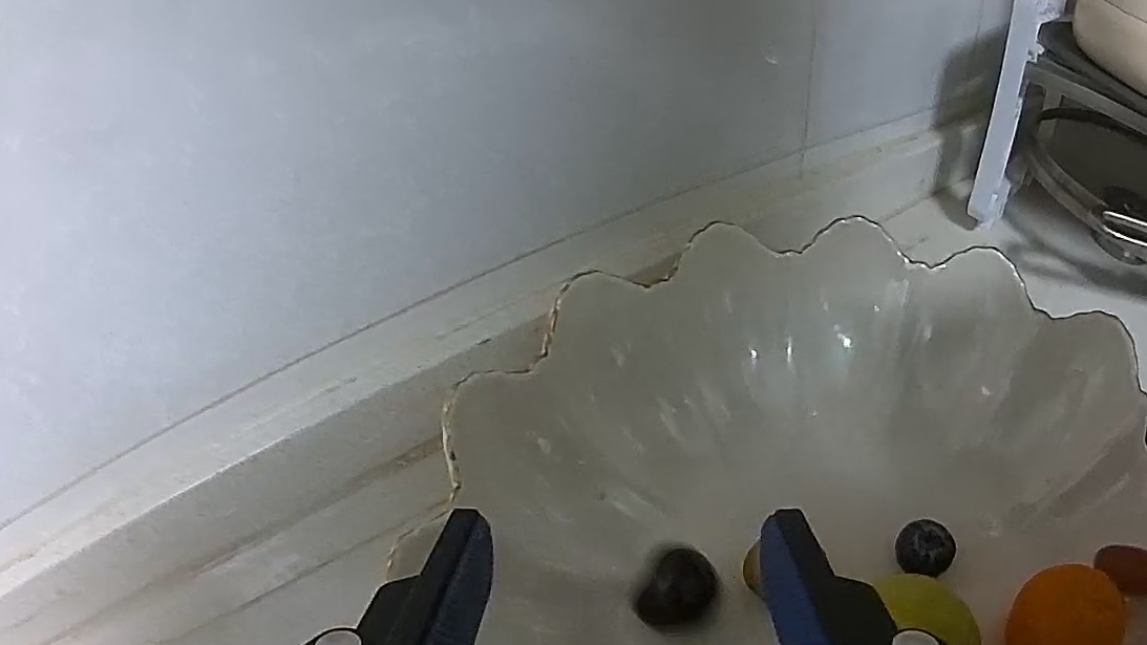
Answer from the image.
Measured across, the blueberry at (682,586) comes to 2.3 cm.
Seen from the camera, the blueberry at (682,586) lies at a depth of 19.4 cm.
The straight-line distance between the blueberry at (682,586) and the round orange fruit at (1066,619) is 12.8 cm.
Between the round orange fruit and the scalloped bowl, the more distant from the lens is the scalloped bowl.
